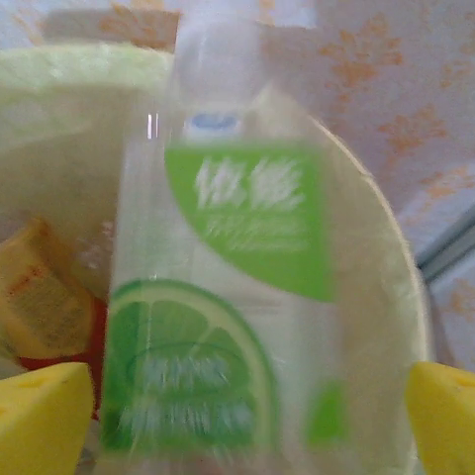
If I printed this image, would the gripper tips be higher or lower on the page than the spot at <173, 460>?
higher
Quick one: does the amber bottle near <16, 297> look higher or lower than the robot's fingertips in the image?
higher
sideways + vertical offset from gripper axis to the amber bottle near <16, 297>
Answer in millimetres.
left by 119 mm and down by 42 mm
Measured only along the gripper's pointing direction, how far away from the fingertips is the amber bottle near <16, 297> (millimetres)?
94 mm
